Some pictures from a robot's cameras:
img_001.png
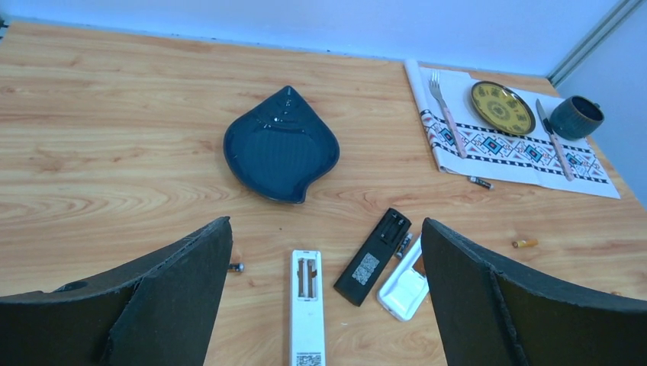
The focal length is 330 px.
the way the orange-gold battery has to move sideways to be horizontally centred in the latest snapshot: left.
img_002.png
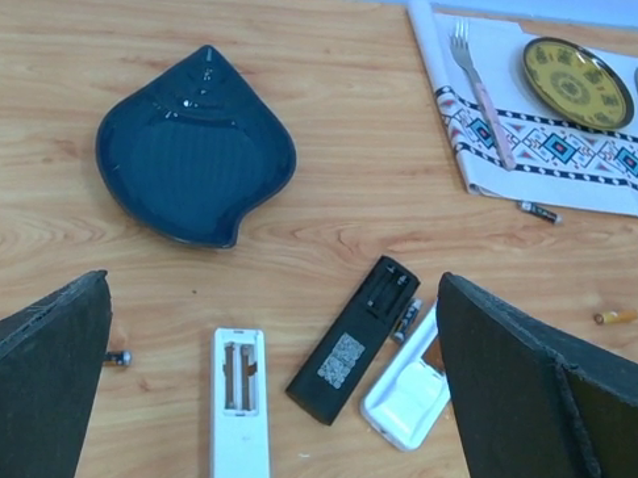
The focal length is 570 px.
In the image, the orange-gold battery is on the right.
